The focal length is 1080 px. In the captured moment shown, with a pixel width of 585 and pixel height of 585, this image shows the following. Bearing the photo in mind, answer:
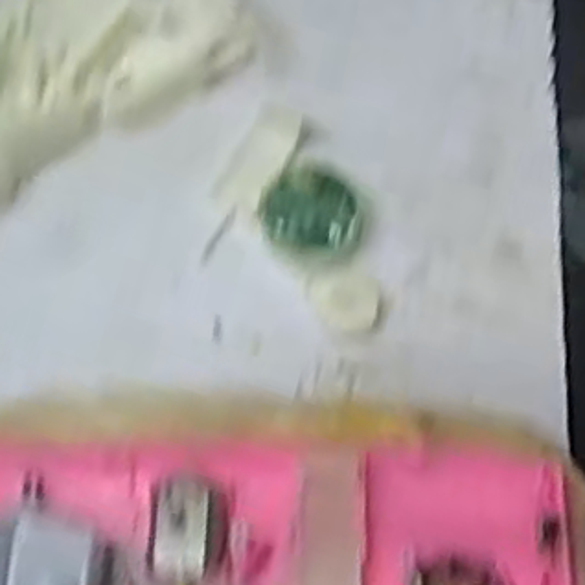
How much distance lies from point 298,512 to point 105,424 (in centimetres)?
5.8

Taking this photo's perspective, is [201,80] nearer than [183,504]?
No

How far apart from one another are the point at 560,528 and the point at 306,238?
116mm

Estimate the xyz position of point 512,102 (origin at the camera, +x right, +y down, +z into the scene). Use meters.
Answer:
(0.079, -0.068, 0.381)

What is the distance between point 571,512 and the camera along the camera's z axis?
301 millimetres

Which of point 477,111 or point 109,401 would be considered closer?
point 109,401

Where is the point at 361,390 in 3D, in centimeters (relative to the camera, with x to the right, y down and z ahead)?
(2.2, 3.0, 34.5)

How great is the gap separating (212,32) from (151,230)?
74 millimetres

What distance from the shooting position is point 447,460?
0.30 metres

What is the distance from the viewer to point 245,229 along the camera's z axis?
366mm

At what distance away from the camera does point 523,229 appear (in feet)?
1.20

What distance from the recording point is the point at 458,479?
0.994 feet

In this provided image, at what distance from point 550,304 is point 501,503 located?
0.265 feet

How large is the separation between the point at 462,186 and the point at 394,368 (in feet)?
0.23

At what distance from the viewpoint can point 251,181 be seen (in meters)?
0.37

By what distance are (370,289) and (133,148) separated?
9.6 centimetres

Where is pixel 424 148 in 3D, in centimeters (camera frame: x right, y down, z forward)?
(4.6, -5.1, 37.6)

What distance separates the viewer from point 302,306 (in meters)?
0.35

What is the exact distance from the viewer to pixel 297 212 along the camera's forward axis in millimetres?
351

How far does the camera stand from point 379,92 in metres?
0.38
